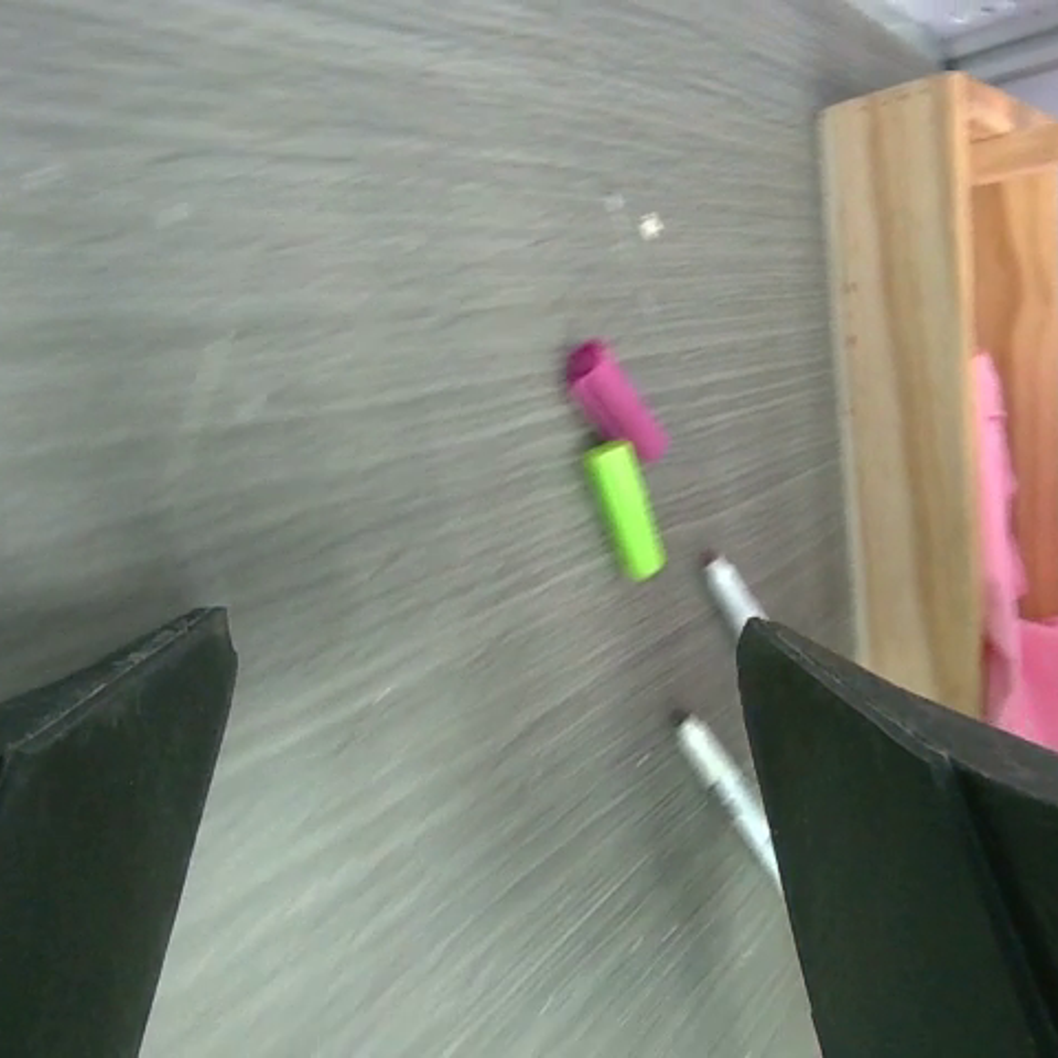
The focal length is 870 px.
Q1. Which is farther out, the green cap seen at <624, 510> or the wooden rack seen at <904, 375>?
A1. The wooden rack.

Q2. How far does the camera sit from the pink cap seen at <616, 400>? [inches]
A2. 9.1 inches.

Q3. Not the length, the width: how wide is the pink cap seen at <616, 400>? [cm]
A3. 1.5 centimetres.

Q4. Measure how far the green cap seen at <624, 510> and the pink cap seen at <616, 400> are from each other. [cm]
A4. 3.0 centimetres.

